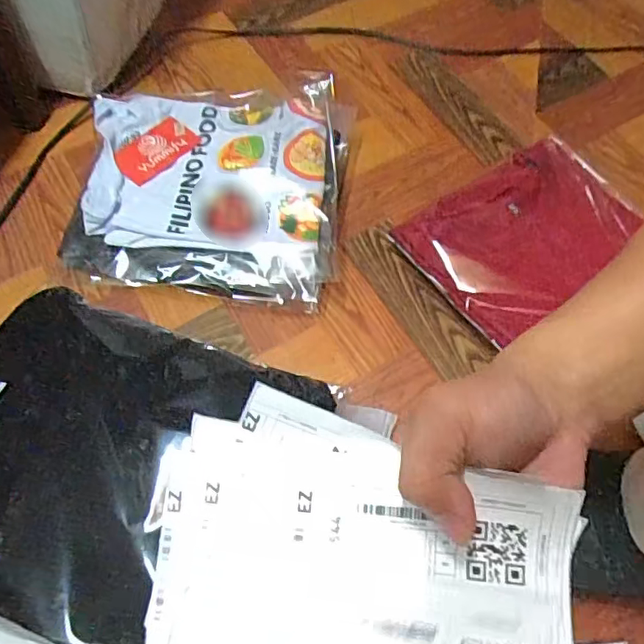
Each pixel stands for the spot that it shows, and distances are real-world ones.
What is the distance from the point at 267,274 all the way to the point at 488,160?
0.321 m

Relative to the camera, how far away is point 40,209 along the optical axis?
2.062 ft

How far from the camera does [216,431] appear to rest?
10.02 inches

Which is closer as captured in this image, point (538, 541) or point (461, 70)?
point (538, 541)

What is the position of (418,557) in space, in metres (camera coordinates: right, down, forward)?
(0.041, 0.099, 0.243)

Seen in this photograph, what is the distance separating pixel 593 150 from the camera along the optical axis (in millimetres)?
697

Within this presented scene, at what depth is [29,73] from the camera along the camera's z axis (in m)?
0.663

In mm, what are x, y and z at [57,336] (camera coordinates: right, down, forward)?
(-214, 12, 466)

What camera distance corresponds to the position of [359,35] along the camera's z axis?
0.782m

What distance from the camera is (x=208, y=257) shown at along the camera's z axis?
1.813ft

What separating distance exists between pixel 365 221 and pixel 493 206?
0.135 metres

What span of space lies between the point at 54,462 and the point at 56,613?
3.99 inches

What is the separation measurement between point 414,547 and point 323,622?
0.048 m

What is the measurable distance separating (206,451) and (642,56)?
838mm

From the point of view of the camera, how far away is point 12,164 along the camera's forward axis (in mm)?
677

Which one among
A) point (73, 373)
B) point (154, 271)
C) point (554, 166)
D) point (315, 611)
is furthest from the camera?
point (554, 166)

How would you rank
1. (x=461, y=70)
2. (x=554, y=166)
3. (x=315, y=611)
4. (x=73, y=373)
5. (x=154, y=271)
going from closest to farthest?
(x=315, y=611)
(x=73, y=373)
(x=154, y=271)
(x=554, y=166)
(x=461, y=70)

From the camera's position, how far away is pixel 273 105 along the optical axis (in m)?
0.627

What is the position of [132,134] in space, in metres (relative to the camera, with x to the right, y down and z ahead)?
(-0.200, -0.198, 0.609)

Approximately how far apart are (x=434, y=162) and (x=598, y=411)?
0.472m

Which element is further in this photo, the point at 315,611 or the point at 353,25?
the point at 353,25

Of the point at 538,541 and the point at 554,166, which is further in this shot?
the point at 554,166

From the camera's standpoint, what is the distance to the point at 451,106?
2.350 feet
